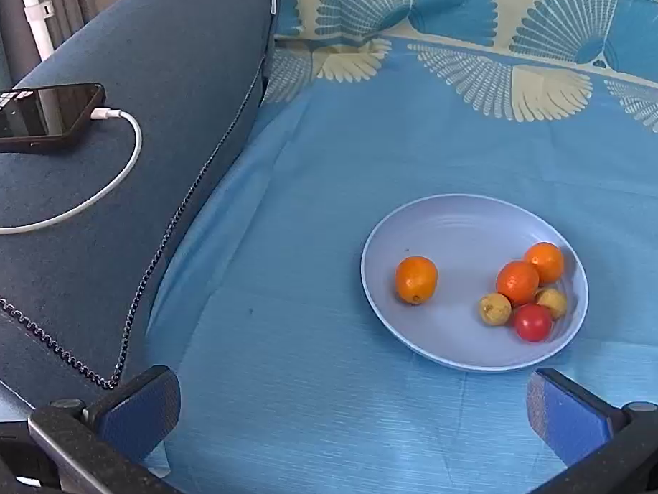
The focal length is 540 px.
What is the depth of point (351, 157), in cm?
57.9
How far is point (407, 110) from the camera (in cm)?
63.5
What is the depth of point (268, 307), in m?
0.441
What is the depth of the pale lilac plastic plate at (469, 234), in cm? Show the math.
Physical size ≈ 19.7 cm
Opposite edges: (361, 264), (587, 302)
Size in the image = √((587 - 361)² + (302 - 264)²) = 229 px
Distance = focal length · physical size / size in the image = 540 · 19.7 / 229 = 46.5 cm
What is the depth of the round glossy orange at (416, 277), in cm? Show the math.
Physical size ≈ 3.9 cm
Opposite edges: (416, 256), (416, 304)
Size in the image = 304 - 256 = 48 px
Distance = focal length · physical size / size in the image = 540 · 3.9 / 48 = 43.9 cm
